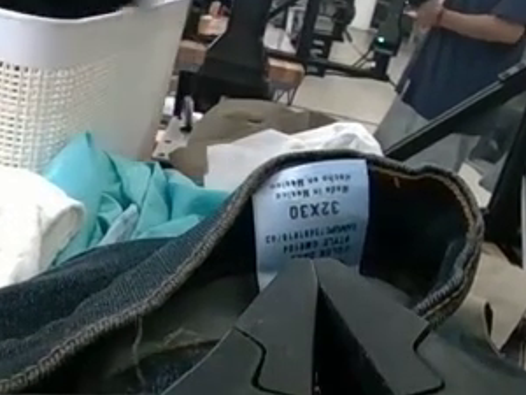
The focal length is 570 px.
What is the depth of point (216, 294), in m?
0.150
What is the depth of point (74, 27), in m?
0.281
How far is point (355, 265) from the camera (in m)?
0.159
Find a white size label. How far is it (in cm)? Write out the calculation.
Pixel: (312, 218)
Endpoints: (254, 226), (369, 211)
Apparent size = √((369 − 254)² + (226 − 211)²) = 116 px
True size ≈ 3.2 cm
Distance from the camera = focal length × true size / apparent size = 570 × 3.2 / 116 = 15.7 cm
